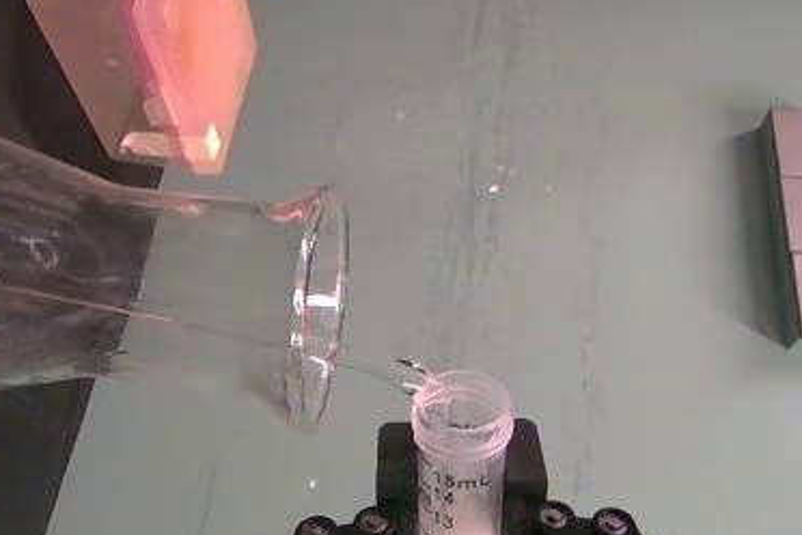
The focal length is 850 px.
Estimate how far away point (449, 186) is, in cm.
87.8
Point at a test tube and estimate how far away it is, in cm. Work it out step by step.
Position in the image: (462, 408)
Endpoints: (419, 495), (501, 495)
Apparent size = 501 - 419 = 82 px
True size ≈ 1.4 cm
Distance = focal length * true size / apparent size = 850 * 1.4 / 82 = 14.5 cm
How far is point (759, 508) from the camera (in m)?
0.72
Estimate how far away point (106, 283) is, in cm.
14.2
